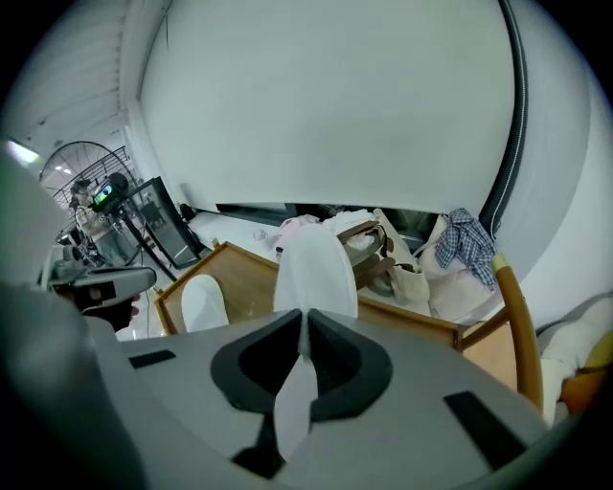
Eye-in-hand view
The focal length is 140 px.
Query: Let me check the distance from pixel (234, 268) to the tray at (244, 278).
Result: The real-world distance between pixel (234, 268) and the tray at (244, 278) is approximately 5.7 cm.
Query: Looking at this photo, what's the depth of the tray at (244, 278)?
Result: The estimated depth of the tray at (244, 278) from the camera is 32.9 cm.
Query: Depth of pixel (210, 181) from the viewer?
Result: Seen from the camera, pixel (210, 181) lies at a depth of 90.2 cm.
Query: Estimate the distance that separates pixel (281, 325) and pixel (254, 169).
Result: The direct distance between pixel (281, 325) and pixel (254, 169) works out to 76.7 cm.
Query: How far does pixel (188, 217) lie from the point of view of this shot?
Result: Looking through the camera, pixel (188, 217) is about 152.1 cm away.
Query: What's the camera depth reading for pixel (390, 317)?
Result: Looking through the camera, pixel (390, 317) is about 21.0 cm away.
